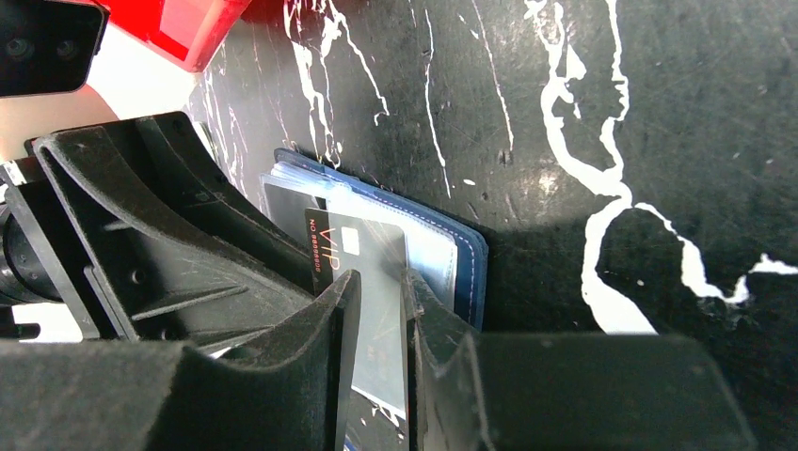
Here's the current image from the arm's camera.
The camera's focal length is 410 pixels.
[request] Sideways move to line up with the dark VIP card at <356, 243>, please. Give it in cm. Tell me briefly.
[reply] I'd say 0.9 centimetres left.
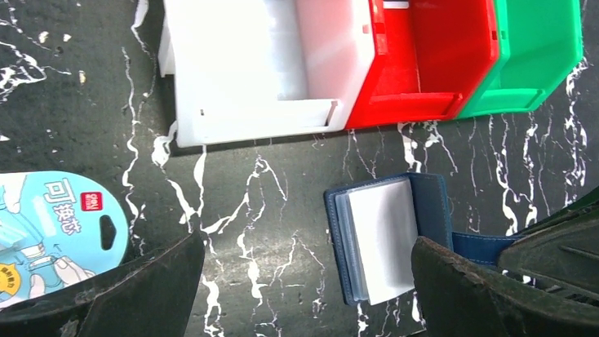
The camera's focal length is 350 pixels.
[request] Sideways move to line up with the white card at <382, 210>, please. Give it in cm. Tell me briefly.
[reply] I'd say 6.1 centimetres right.
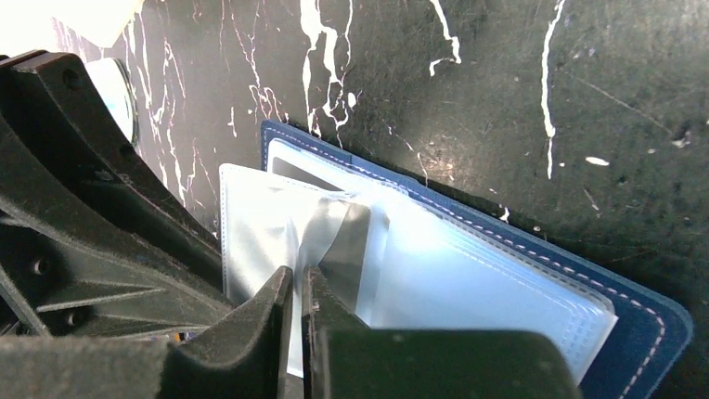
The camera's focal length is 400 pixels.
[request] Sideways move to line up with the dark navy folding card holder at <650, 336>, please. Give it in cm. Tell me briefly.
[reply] I'd say 8.0 centimetres right.
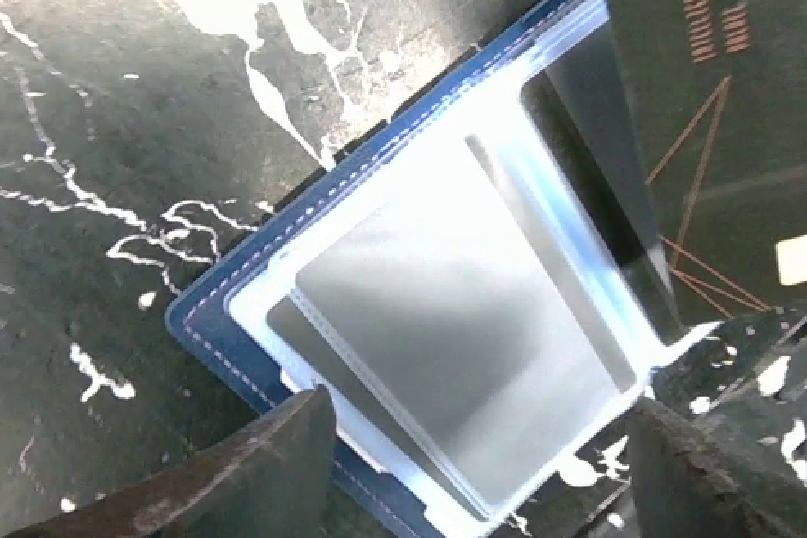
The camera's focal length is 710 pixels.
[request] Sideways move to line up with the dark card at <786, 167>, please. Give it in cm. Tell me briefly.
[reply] I'd say 6.1 centimetres right.
